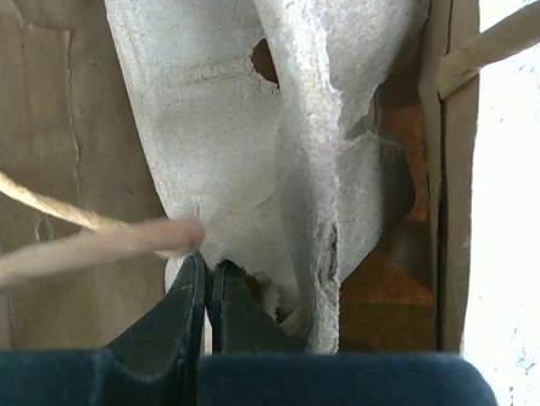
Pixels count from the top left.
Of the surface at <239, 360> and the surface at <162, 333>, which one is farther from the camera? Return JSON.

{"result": "surface at <162, 333>"}

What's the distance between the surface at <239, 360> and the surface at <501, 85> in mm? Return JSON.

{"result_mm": 358}

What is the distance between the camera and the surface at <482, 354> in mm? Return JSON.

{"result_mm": 373}

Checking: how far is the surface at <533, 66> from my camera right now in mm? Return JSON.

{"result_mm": 337}

